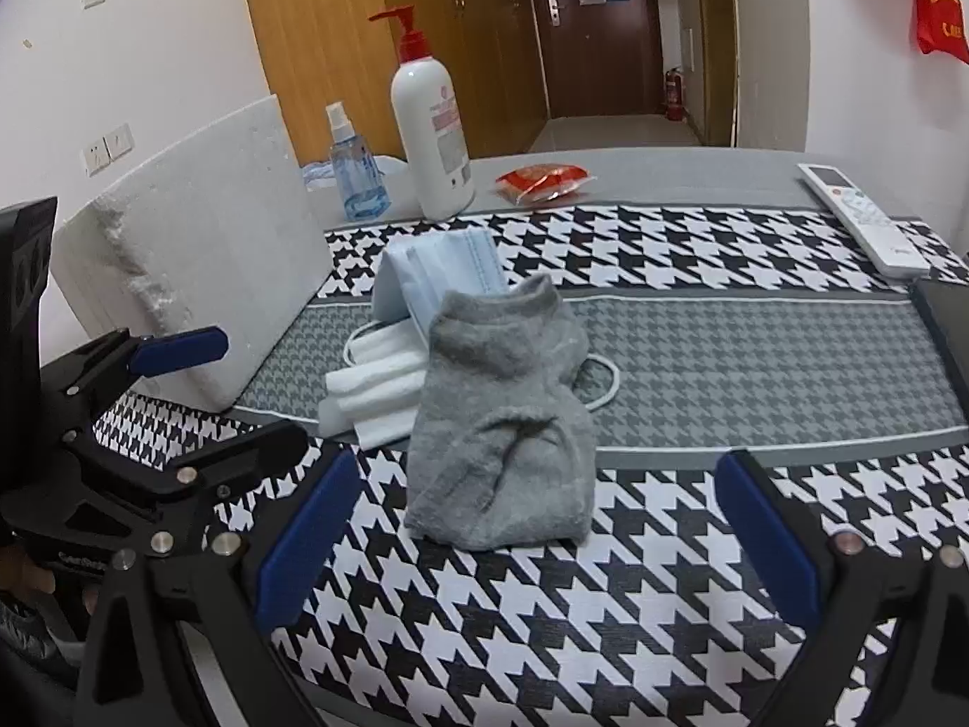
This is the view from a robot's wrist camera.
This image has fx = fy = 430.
Treating the image as a 2D array with row 0 at the bottom, is the remote in a higher-numbered row than the grey sock at (500, 411)?
yes
For an observer way out past the blue spray bottle at (352, 171) and the white foam block at (192, 265), facing the camera, which would be the foreground object, the white foam block at (192, 265) or the blue spray bottle at (352, 171)?
the blue spray bottle
A vertical line sweeps across the photo from right to left. Which does it reach last, the white foam block at (192, 265) or the blue spray bottle at (352, 171)?
the white foam block
If a robot told to pick up whichever of the blue face mask or the remote is on the right grabbed the wrong one, which did it grab?
the blue face mask
If the red packet at (544, 179) and the blue spray bottle at (352, 171) exchange spots in this image, where does the blue spray bottle at (352, 171) sit relative to the red packet at (544, 179), left or right?
right
If objects in the photo were listed from top to bottom, which of the grey sock at (500, 411) or the blue spray bottle at (352, 171) would come later?
the grey sock
